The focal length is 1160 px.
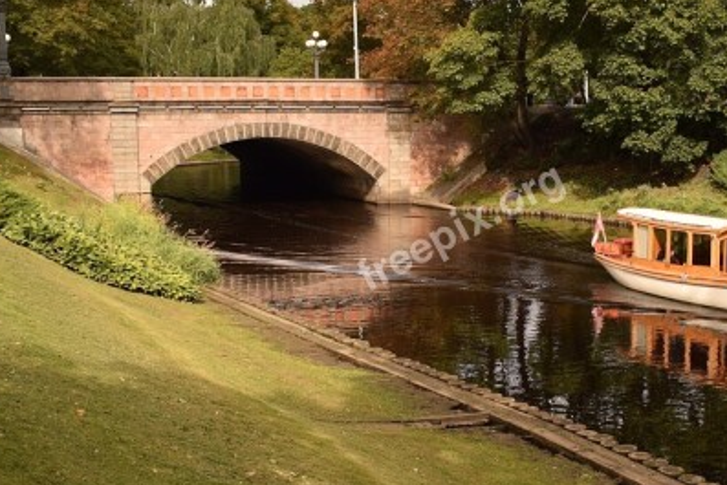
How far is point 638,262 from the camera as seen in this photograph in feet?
133

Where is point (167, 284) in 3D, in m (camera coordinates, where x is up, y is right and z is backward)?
(-1.19, -5.41, -33.31)

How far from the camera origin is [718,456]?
71.6 feet

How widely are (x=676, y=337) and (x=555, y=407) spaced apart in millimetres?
9255

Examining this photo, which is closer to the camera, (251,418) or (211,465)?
(211,465)

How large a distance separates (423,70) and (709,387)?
4734 centimetres

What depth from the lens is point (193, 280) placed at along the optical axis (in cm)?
3515

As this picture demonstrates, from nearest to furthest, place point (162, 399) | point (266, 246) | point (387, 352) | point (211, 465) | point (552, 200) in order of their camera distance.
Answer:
point (211, 465) < point (162, 399) < point (387, 352) < point (266, 246) < point (552, 200)

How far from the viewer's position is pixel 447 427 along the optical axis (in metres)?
22.7

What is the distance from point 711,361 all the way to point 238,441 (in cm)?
1711

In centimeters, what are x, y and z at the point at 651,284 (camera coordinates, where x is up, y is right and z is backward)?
(-146, 998, -3967)

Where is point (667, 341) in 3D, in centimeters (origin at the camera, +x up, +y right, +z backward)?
(-286, 878, -3290)

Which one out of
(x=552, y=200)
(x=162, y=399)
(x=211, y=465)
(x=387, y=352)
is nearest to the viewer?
(x=211, y=465)

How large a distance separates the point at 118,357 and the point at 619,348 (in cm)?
1565

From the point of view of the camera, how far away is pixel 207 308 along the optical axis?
109 ft

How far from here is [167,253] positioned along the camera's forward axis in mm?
36804

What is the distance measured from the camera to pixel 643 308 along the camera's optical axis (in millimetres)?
37842

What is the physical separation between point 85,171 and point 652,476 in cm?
5047

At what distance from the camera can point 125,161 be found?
2595 inches

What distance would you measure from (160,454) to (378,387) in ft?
33.7

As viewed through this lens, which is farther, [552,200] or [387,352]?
[552,200]

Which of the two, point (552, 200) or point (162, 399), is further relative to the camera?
point (552, 200)

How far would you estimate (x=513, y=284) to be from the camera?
42.0m
